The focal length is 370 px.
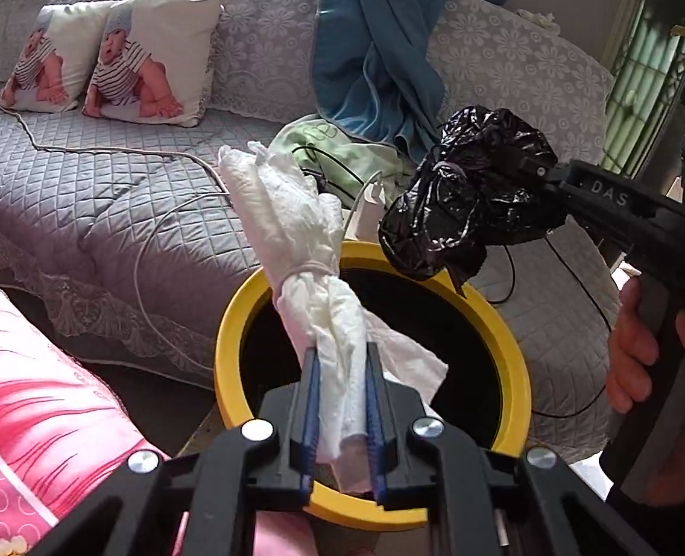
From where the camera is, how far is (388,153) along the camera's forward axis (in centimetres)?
63.5

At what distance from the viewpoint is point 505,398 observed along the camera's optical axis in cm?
29.9

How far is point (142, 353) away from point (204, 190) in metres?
0.297

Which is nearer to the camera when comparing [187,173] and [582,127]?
[187,173]

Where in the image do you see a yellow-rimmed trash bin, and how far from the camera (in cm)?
(511, 340), 33.1 cm

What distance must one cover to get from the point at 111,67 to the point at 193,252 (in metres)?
0.680

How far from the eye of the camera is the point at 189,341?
1.716ft

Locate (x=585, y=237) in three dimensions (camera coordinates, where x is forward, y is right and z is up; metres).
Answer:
(0.806, 0.627, 0.101)

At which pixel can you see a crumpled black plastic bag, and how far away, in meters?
[471,196], 0.204 meters

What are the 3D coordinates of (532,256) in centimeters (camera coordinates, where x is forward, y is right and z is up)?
(66.0, 37.2, 4.0)

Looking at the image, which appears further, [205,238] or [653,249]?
[205,238]

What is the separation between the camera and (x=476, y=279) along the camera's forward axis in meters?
0.557

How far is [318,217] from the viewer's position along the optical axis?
0.148 metres

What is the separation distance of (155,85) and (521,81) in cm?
90.4

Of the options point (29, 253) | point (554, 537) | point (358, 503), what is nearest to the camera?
point (554, 537)

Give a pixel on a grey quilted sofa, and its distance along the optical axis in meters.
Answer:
[97,196], 0.510 meters

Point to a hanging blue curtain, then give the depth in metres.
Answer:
(375, 9), 0.654 metres

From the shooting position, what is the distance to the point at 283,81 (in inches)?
33.18

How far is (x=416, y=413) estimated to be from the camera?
87mm

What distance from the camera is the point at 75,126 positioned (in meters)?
0.690

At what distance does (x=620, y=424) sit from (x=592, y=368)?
1.335ft
